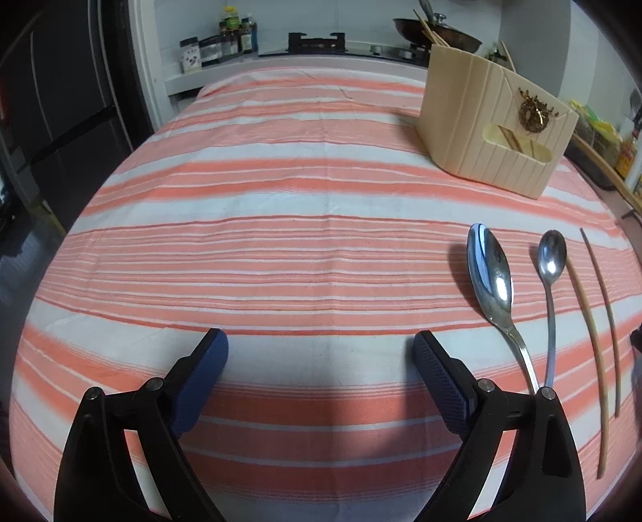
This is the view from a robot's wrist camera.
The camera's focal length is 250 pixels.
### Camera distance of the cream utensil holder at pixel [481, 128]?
6.4 inches

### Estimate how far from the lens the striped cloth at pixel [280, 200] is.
6.9 inches

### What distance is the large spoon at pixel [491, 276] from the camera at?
4.6 inches

